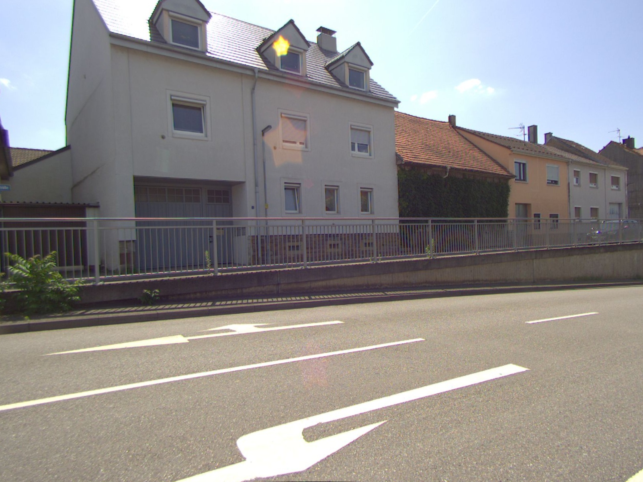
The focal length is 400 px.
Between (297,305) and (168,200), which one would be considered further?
(168,200)

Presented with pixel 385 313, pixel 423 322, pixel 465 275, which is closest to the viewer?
pixel 423 322

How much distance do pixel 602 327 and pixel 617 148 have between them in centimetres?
5388

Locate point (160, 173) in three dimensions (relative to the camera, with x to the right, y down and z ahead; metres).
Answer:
(-5.80, -2.33, 14.20)

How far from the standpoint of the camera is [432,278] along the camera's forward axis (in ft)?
44.1

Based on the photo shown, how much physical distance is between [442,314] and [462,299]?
2700 millimetres

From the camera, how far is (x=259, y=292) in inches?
390

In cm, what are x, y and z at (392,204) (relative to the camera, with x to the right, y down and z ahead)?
(375, -185, 2112)

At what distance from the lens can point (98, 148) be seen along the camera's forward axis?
14748 millimetres

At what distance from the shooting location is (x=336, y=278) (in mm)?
11227

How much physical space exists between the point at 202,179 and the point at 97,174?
12.7 ft

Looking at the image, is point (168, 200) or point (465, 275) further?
point (168, 200)

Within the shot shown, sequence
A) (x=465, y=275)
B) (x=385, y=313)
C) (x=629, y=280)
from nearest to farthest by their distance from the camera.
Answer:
(x=385, y=313) → (x=465, y=275) → (x=629, y=280)

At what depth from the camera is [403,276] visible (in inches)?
499

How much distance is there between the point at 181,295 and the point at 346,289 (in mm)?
4647

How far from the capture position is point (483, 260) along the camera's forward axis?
14.9 meters

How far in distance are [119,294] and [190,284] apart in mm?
1451

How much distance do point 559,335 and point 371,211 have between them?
45.1 ft

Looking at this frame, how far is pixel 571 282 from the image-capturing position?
16517 millimetres

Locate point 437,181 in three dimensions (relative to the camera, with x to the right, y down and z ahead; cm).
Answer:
(662, -327, 2287)

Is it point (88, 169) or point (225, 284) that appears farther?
point (88, 169)

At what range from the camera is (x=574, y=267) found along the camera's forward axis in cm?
1893

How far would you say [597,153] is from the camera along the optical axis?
41421mm
